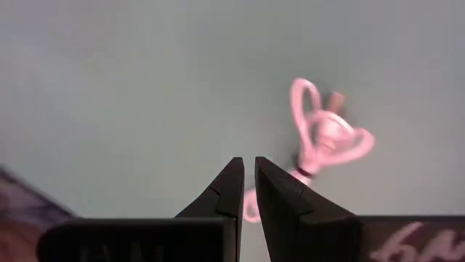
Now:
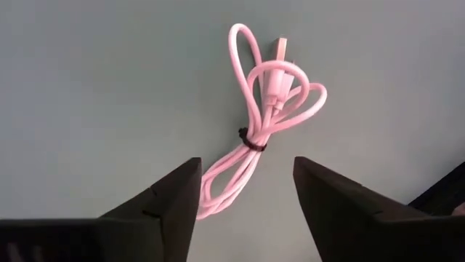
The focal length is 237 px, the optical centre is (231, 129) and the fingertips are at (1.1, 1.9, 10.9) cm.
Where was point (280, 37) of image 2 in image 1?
[337, 91]
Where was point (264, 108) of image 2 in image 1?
[317, 144]
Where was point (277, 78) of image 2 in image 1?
[328, 122]
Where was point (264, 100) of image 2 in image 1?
[317, 138]
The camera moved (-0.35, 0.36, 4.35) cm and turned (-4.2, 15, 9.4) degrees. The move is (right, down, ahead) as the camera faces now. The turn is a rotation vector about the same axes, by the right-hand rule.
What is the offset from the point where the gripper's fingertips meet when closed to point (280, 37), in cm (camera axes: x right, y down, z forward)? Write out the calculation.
Match in image 1: (337, 91)
Lens distortion: small
With the camera's turn undone = (337, 91) rotated by (4.2, -15, -9.4) degrees = (262, 65)
Parallax in y = 65 - 37 = 28 px
Pixels from centre = 65 - 129 = -64 px
Depth = (focal length · move down - pixels from centre · move ahead) / parallax = (237 · 0.36 - (-64) · 4.35) / 28 = (85.32 - (-278.4)) / 28 = 363.72 / 28 = 13.0 cm
Right of the camera = (x - centre x) · depth / focal length = (280 - 231) · 13.0 / 237 = 2.7 cm
Down from the camera = (y - centre y) · depth / focal length = (37 - 129) · 13.0 / 237 = -5.0 cm
Offset = (right, down, depth) - fingertips = (2.7, -5.0, 13.0) - (1.1, 1.9, 10.9) = (1.6, -6.9, 2.1) cm
Would the fingertips close on that exact spot? no
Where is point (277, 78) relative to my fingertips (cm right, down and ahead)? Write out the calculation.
Match in image 1: (328, 122)
Lens distortion: small, but the parallax is too slight for a reliable depth
Estimated depth ≈ 12.4 cm
Right of the camera = (x - centre x) · depth / focal length = (277 - 231) · 12.4 / 237 = 2.4 cm
Down from the camera = (y - centre y) · depth / focal length = (78 - 129) · 12.4 / 237 = -2.7 cm
Offset = (right, down, depth) - fingertips = (2.4, -2.7, 12.4) - (1.1, 1.9, 10.9) = (1.3, -4.6, 1.5) cm
Would the fingertips close on that exact spot? no
